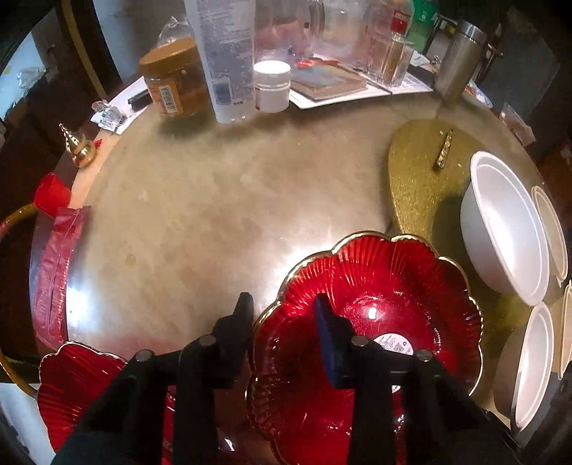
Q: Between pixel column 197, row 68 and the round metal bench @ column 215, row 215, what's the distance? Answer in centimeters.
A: Around 14.6 centimeters, point to point.
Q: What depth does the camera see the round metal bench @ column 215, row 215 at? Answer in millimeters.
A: About 186 millimeters.
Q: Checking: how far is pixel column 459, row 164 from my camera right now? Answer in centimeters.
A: Around 20.0 centimeters.
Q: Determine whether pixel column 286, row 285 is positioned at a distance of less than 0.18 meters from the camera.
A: Yes.
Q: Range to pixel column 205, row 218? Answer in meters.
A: Roughly 0.185 meters.
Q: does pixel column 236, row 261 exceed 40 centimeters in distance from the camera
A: No.
